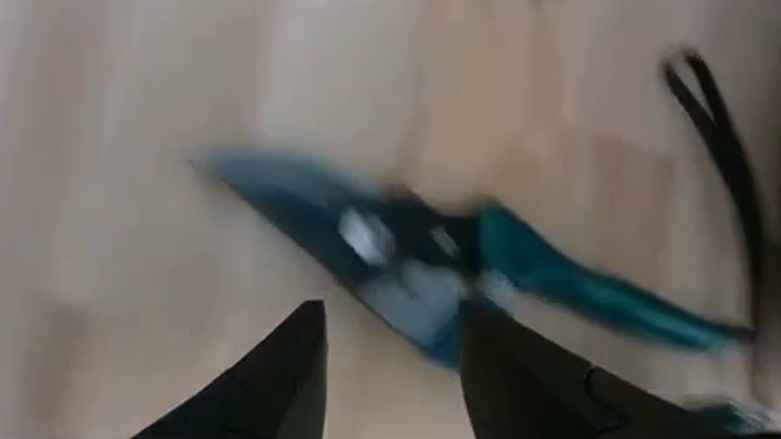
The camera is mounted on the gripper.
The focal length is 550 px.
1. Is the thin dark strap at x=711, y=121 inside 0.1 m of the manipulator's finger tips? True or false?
false
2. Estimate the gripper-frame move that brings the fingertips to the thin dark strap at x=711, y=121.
0.111 m to the right, then 0.028 m up, then 0.088 m forward
